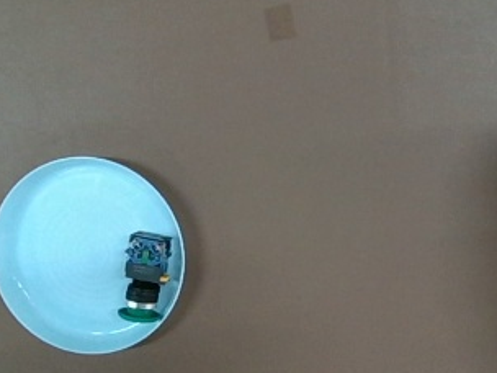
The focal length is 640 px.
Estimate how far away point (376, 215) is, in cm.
57.0
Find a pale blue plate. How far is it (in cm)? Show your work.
Location: (66, 223)
Endpoints: (87, 157), (87, 352)
Apparent size = 352 - 157 = 195 px
Actual size ≈ 18.1 cm
Depth = focal length × actual size / apparent size = 640 × 18.1 / 195 = 59.4 cm
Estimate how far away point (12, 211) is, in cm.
58.5
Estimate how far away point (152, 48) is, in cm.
57.1
